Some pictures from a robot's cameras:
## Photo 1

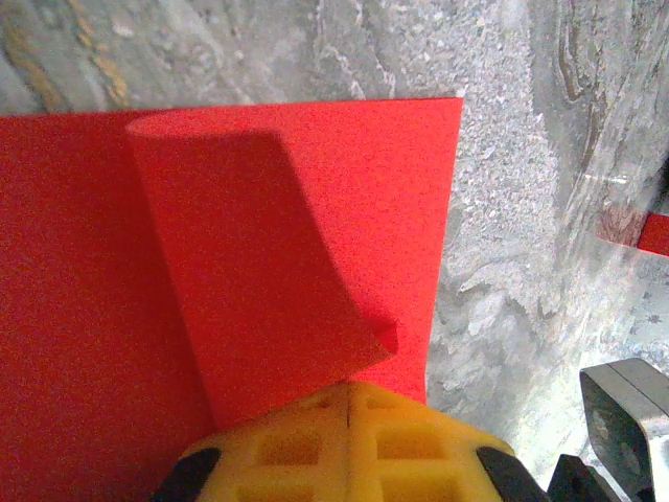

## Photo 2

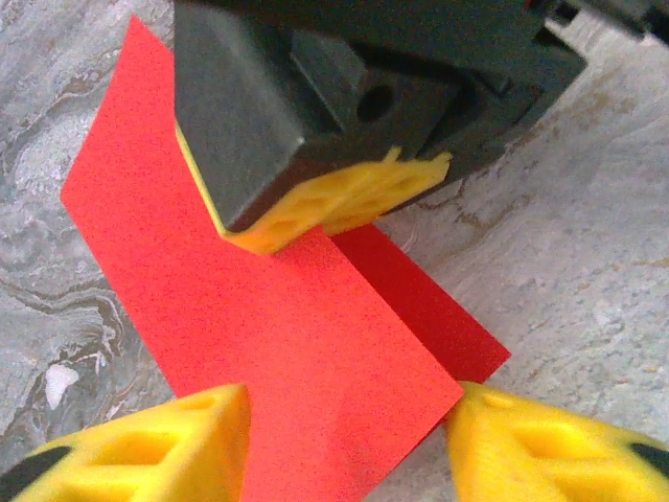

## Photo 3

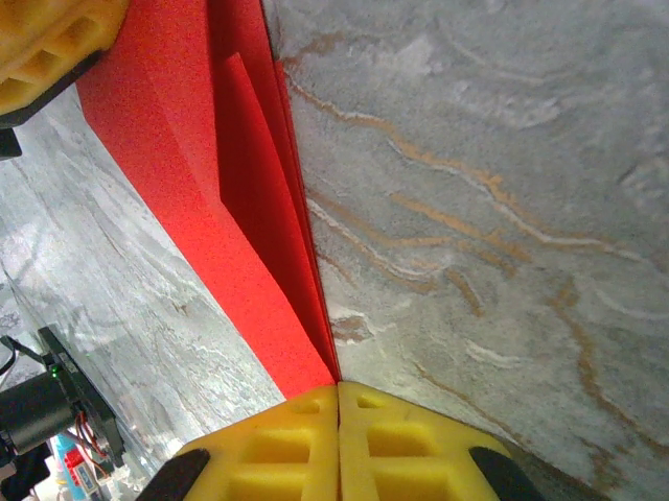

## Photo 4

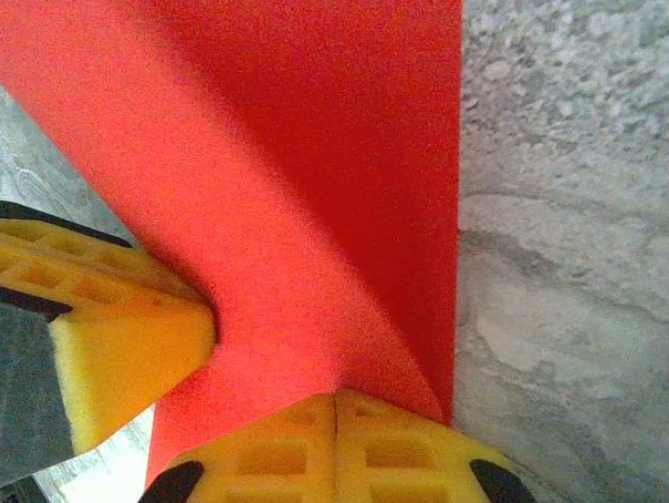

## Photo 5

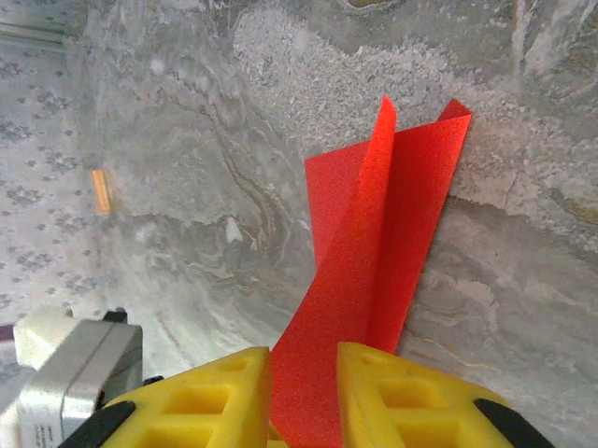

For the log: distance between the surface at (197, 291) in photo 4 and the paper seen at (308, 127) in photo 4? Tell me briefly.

Estimated: 6.2 centimetres.

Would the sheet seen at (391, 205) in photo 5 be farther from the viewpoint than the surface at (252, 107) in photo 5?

nope

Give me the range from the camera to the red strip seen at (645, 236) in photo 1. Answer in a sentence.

It's 32.2 centimetres away.

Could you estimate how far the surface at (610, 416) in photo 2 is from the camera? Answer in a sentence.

It's about 10.8 centimetres away.

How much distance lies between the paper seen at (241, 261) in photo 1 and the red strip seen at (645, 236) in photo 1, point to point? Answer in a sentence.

The distance is about 36.7 centimetres.

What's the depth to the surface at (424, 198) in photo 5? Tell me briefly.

Approximately 12.7 centimetres.

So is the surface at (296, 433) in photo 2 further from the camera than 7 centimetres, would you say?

yep

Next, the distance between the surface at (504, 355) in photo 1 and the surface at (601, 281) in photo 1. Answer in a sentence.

It comes to 14.5 centimetres.

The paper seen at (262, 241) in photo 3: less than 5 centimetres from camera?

nope

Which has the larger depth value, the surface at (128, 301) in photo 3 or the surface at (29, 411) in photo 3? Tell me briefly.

the surface at (29, 411) in photo 3

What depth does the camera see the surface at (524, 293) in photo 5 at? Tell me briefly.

Looks like 11.0 centimetres.

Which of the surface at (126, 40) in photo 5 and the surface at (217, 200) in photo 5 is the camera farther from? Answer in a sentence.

The surface at (126, 40) in photo 5 is deeper.

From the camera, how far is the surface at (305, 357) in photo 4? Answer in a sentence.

The camera is 9.7 centimetres from the surface at (305, 357) in photo 4.

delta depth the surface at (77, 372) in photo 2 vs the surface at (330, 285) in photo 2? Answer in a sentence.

Depth difference is 8.2 centimetres.

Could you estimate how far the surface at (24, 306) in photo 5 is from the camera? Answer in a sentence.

Its depth is about 62.1 centimetres.

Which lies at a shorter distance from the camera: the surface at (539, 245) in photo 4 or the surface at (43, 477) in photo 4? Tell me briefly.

Going with the surface at (539, 245) in photo 4.

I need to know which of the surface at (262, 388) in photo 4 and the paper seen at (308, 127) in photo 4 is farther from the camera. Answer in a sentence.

The surface at (262, 388) in photo 4 is the more distant one.

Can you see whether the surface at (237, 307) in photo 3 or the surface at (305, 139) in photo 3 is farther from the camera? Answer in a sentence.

The surface at (237, 307) in photo 3 is the more distant one.

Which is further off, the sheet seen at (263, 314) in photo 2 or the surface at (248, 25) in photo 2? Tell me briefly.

the sheet seen at (263, 314) in photo 2

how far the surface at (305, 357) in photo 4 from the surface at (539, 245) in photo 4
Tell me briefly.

Estimated: 5.6 centimetres.

